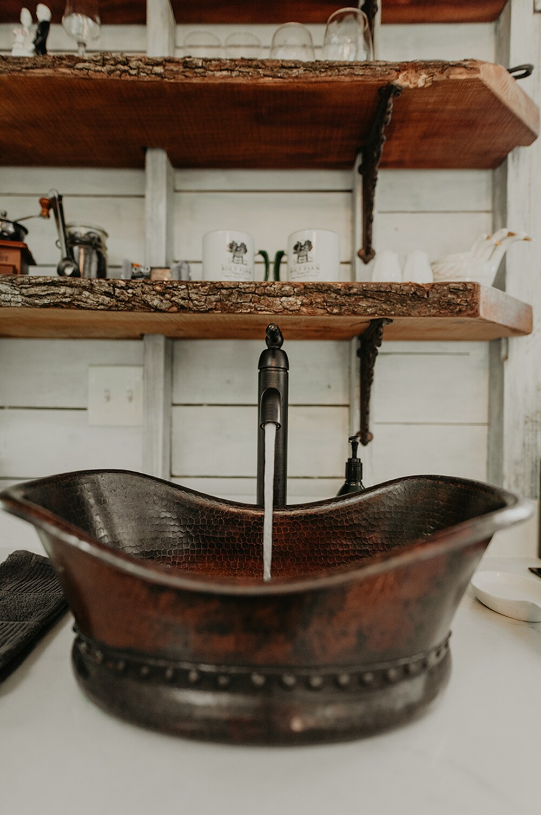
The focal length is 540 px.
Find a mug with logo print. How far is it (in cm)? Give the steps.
Location: (228, 256)
Endpoints: (203, 248), (267, 268)
Span in the image = √((267 - 203)² + (268 - 248)²) = 67 px
Real span ≈ 11.4 cm
Distance = focal length · real span / span in the image = 540 · 11.4 / 67 = 91.9 cm
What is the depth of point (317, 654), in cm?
46.7
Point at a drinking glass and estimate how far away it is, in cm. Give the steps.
Location: (348, 37)
Endpoints: (347, 8), (348, 61)
Span in the image = √((348 - 347)² + (61 - 8)²) = 53 px
Real span ≈ 9.0 cm
Distance = focal length · real span / span in the image = 540 · 9.0 / 53 = 91.7 cm
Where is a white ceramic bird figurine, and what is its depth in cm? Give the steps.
Location: (477, 259)
Endpoints: (434, 280), (526, 235)
Span in the image = √((526 - 434)² + (280 - 235)²) = 102 px
Real span ≈ 17.6 cm
Distance = focal length · real span / span in the image = 540 · 17.6 / 102 = 93.2 cm
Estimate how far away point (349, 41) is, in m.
0.917
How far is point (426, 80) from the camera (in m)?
0.831
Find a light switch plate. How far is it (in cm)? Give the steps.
Location: (115, 395)
Endpoints: (114, 365), (116, 424)
Span in the image = √((116 - 114)² + (424 - 365)²) = 59 px
Real span ≈ 11.8 cm
Distance = focal length · real span / span in the image = 540 · 11.8 / 59 = 108.0 cm
